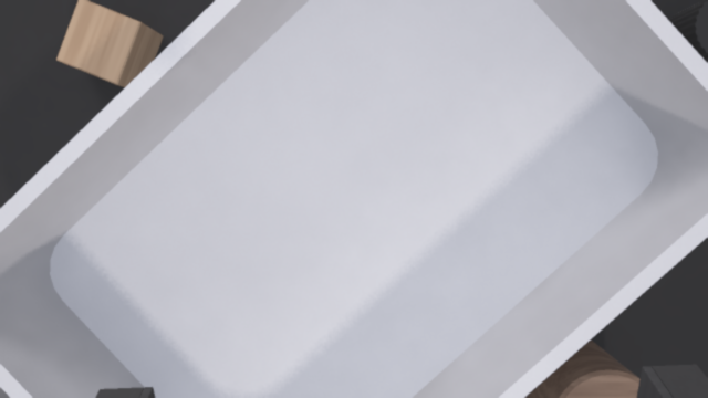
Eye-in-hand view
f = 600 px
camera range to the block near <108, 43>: 8.5 inches
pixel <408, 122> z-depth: 9.2 inches
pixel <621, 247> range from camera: 8.2 inches
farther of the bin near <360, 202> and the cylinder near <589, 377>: the bin
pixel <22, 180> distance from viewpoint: 9.6 inches
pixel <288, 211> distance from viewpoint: 9.3 inches
